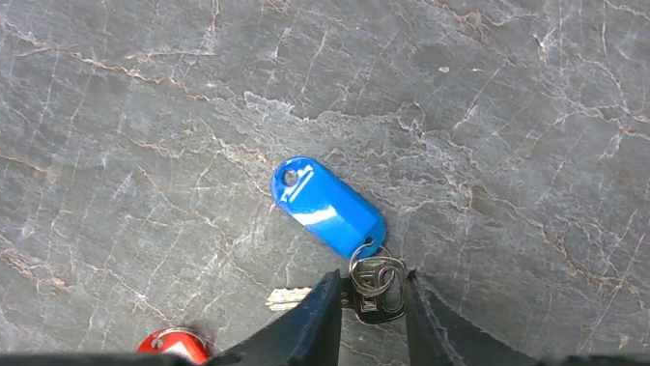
Moving the small blue-headed metal key at column 312, row 195 only sideways to close the gap with the red key at column 179, row 342, does it go left or right?
Left

Suppose the image is a map with north at the top. Is the red key at column 179, row 342 north of the small blue-headed metal key at column 312, row 195?
No

Picture this frame reflected across its vertical center line. On which side of the small blue-headed metal key at column 312, row 195, left or right, does the red key at column 179, row 342 land?
Right

